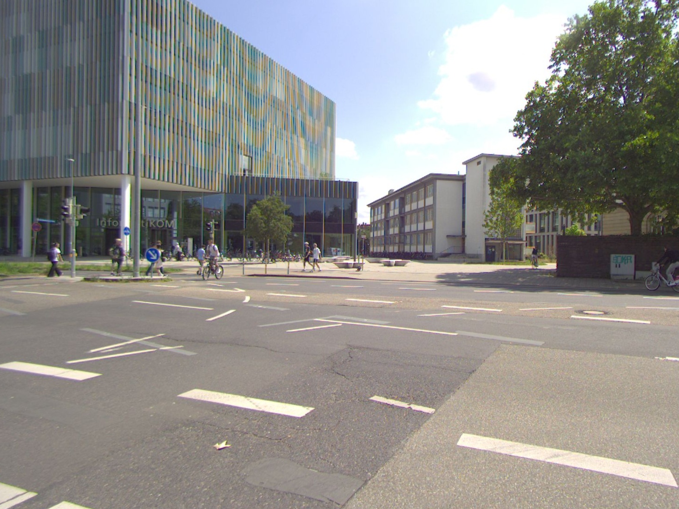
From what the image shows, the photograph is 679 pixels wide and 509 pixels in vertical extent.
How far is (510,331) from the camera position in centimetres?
743

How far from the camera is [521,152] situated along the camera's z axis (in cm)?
2466

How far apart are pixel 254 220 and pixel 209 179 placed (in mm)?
20307

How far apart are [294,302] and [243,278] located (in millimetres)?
8353

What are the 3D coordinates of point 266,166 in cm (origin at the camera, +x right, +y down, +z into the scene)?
(-1028, -1213, 6713)

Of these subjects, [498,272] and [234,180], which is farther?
[234,180]

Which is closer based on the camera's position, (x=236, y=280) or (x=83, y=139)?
(x=236, y=280)

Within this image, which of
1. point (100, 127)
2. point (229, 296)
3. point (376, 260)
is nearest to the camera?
point (229, 296)

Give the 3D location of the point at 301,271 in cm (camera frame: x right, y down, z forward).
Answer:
(-214, 97, 2682)

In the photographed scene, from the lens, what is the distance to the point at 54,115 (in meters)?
50.2

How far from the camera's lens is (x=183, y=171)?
53058 mm

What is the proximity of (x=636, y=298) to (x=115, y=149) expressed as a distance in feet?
152

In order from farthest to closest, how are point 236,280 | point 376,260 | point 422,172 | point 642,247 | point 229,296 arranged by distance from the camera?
point 422,172 → point 376,260 → point 642,247 → point 236,280 → point 229,296

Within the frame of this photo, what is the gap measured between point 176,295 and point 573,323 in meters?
9.48

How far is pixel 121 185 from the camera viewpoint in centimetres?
4678

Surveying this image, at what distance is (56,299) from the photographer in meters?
11.3

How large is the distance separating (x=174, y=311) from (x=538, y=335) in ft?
22.9

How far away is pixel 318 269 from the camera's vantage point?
27.1m

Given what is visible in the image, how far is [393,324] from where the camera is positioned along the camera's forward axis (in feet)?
26.1

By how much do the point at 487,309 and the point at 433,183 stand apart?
5340cm

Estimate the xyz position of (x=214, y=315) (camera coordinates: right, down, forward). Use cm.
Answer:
(-240, 114, 922)

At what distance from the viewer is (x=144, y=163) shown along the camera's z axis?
1897 inches

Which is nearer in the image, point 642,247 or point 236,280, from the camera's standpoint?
point 236,280
